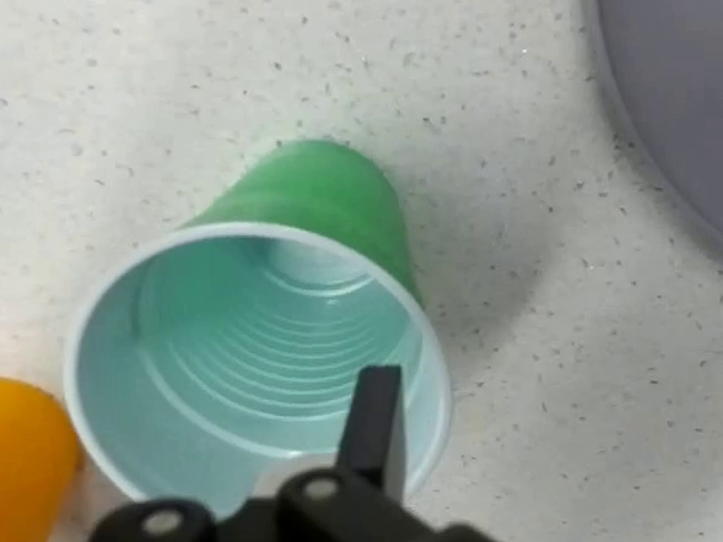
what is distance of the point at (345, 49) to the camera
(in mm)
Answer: Approximately 301 millimetres.
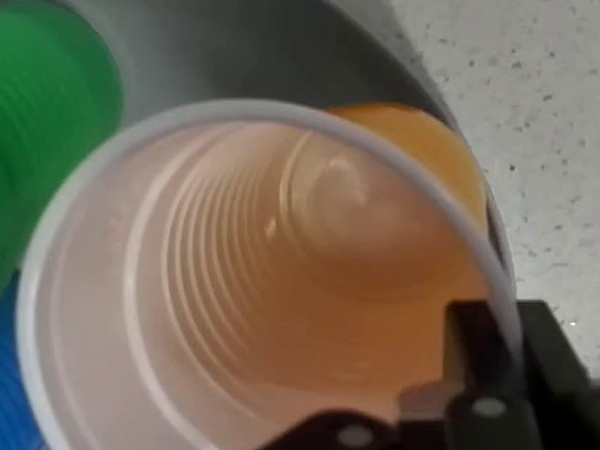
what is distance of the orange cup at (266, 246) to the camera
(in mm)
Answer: Approximately 236 millimetres.
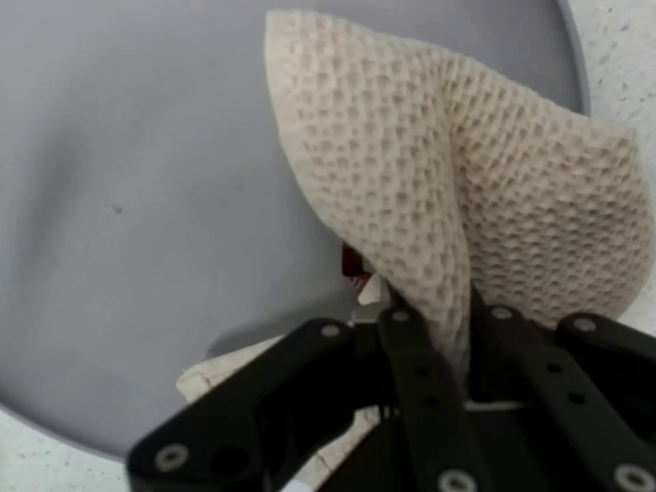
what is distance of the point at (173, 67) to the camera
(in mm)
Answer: Approximately 171 millimetres.
